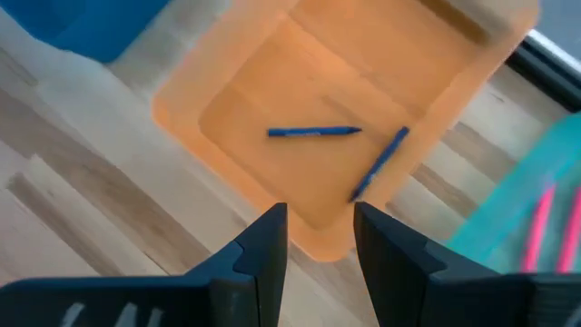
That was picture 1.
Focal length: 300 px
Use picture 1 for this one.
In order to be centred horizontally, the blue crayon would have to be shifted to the left.
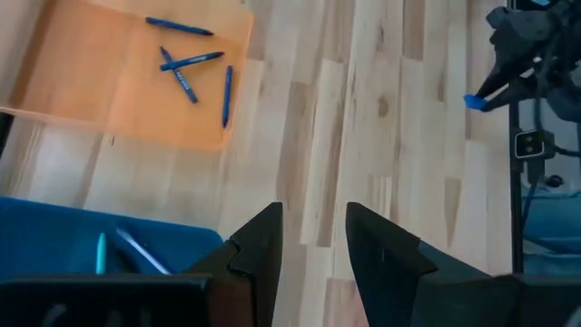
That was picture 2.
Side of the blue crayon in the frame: left.
